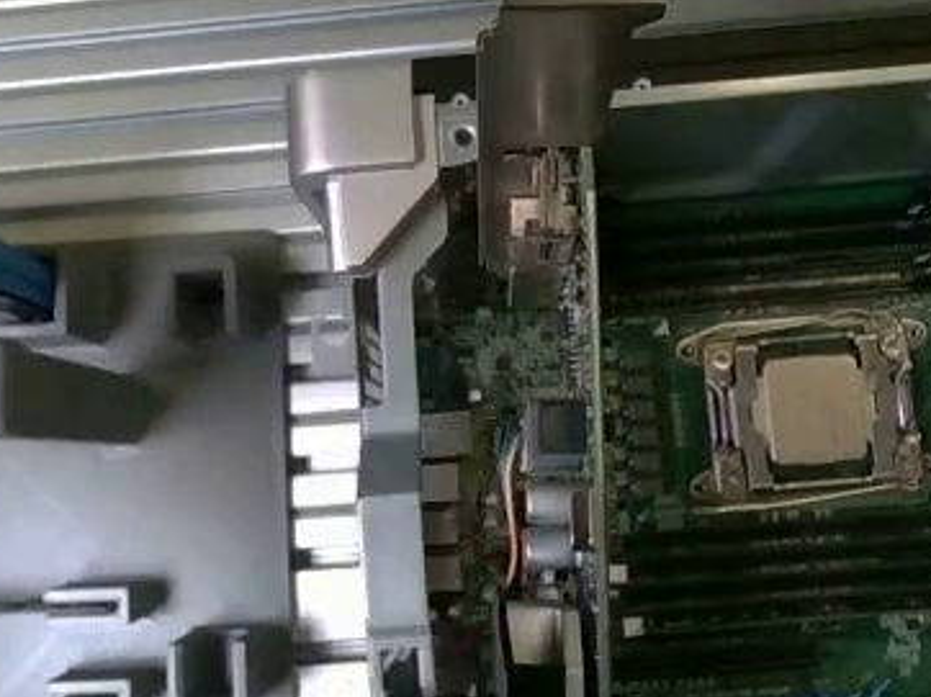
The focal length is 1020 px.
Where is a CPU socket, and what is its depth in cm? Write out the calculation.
Pixel: (811, 417)
Edge pixels: (708, 418), (913, 402)
Apparent size = sqrt((913 - 708)**2 + (418 - 402)**2) = 206 px
Actual size ~ 8.2 cm
Depth = focal length * actual size / apparent size = 1020 * 8.2 / 206 = 40.6 cm
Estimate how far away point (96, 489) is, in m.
0.432
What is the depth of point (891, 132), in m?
0.342
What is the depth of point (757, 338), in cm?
41.1
